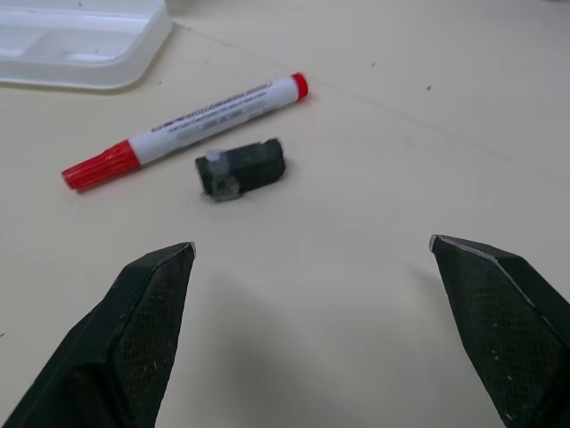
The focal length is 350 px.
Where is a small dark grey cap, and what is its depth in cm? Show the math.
Location: (242, 168)
Opposite edges: (200, 180), (284, 162)
Size in pixels = sqrt((284 - 200)**2 + (180 - 162)**2) = 86 px
Actual size ~ 3.6 cm
Depth = focal length * actual size / size in pixels = 350 * 3.6 / 86 = 14.7 cm
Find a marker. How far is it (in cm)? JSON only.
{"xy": [188, 131], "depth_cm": 16.2}
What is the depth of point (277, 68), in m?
0.21
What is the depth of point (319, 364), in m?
0.10
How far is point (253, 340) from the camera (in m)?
0.10
